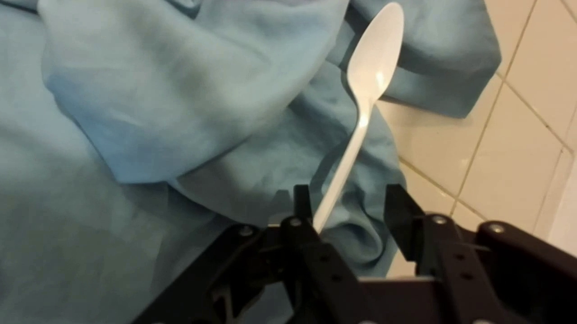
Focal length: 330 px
Operator: The crumpled blue cloth seen at (x=180, y=89) or point (x=421, y=187): which one is nearer the camera?
(A) the crumpled blue cloth seen at (x=180, y=89) (B) point (x=421, y=187)
Robot: A
Operator: From the crumpled blue cloth seen at (x=180, y=89), how far is point (x=145, y=148)?
(A) 4.6 centimetres (B) 1.2 centimetres (C) 2.4 centimetres (D) 9.1 centimetres
Robot: C
Operator: What is the distance between the camera and point (x=394, y=281)?
(A) 9.7 centimetres (B) 4.4 centimetres
Robot: A
